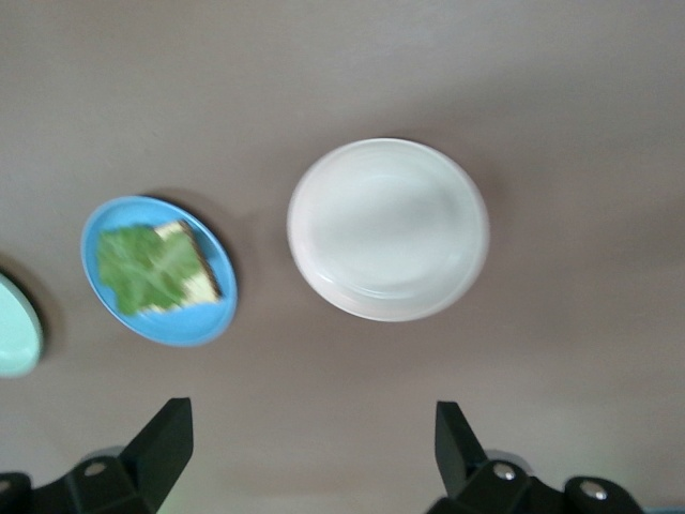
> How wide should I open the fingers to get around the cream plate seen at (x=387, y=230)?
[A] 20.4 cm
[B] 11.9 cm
A
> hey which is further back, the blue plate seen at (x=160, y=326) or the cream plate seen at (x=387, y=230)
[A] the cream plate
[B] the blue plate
B
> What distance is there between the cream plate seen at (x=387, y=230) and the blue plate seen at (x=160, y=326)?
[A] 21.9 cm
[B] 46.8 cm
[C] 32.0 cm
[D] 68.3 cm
C
